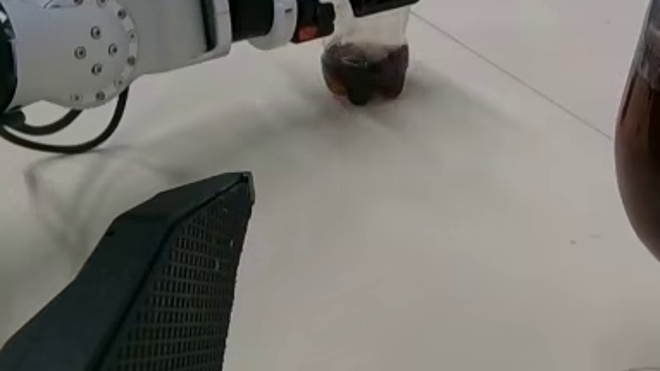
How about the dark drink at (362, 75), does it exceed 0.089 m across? no
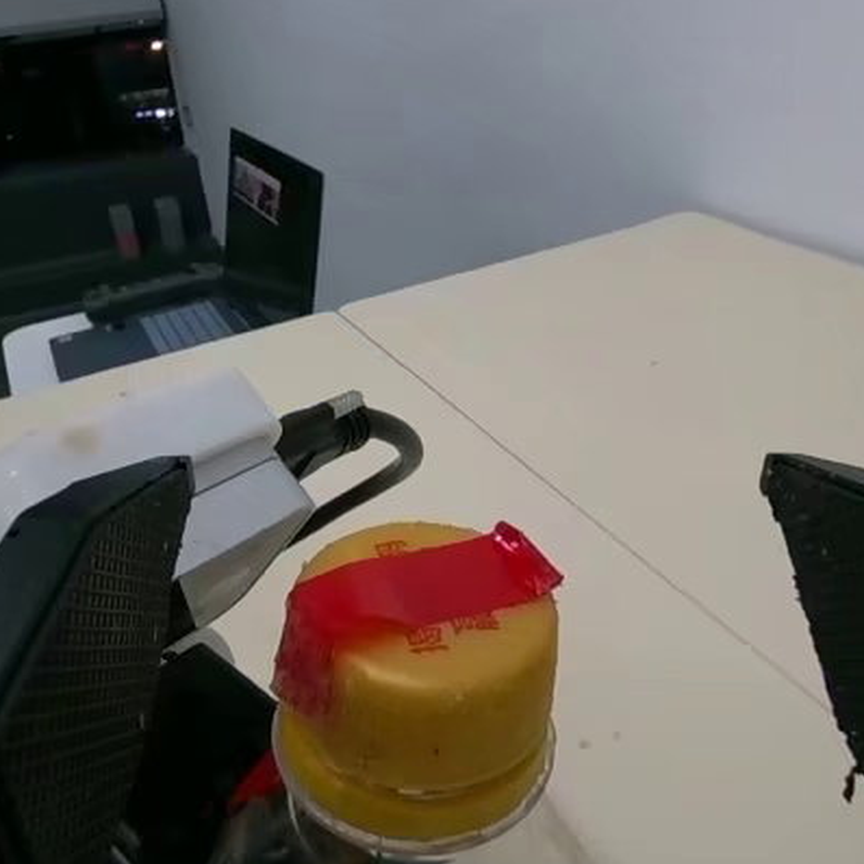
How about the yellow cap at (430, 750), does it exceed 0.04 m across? no
